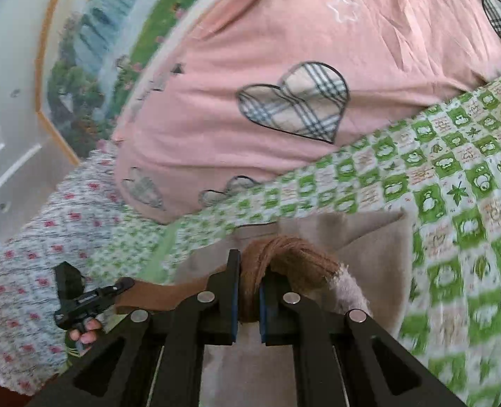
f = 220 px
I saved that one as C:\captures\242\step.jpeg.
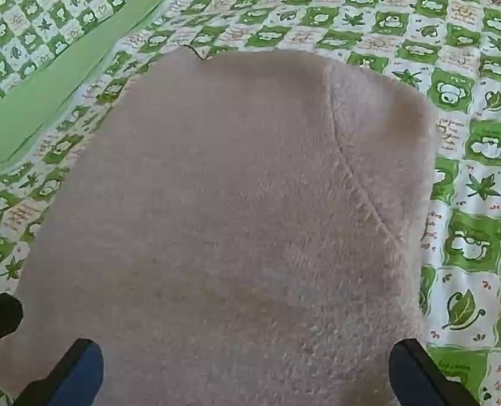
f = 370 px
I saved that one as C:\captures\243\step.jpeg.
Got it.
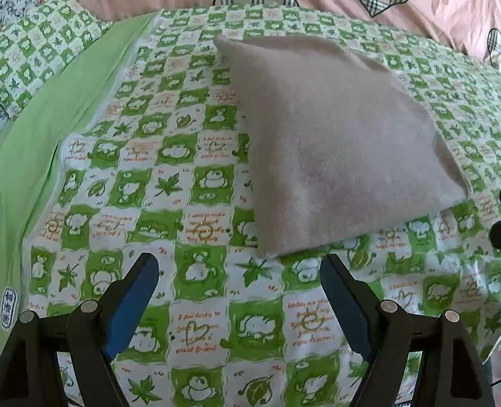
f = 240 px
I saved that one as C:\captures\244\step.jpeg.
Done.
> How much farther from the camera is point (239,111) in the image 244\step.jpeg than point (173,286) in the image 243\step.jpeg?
11.3 cm
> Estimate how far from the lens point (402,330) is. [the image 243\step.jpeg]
roughly 13.3 cm
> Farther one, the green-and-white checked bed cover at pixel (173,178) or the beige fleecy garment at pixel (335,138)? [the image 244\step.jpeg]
the green-and-white checked bed cover
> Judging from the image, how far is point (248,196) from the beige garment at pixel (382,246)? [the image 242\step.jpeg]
roughly 33.8 cm
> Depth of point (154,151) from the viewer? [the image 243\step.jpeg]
roughly 21.5 cm
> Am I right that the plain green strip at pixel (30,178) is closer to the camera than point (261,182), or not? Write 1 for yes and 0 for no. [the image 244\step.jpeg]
0
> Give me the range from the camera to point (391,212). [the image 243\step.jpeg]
roughly 16.4 cm
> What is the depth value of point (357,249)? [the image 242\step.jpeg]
roughly 22.6 cm
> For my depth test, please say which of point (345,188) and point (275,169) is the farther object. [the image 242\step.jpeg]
point (275,169)
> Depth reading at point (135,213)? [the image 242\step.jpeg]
roughly 81.7 cm
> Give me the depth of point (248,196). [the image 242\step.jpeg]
roughly 49.9 cm
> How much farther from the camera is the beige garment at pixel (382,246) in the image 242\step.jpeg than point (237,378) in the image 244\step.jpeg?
6.8 cm
